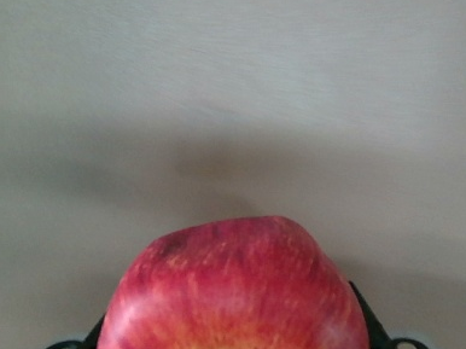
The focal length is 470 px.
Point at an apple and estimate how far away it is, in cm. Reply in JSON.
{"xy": [233, 313], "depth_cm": 9.7}
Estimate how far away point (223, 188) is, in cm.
19.6
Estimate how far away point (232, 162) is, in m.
0.20
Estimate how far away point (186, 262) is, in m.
0.10
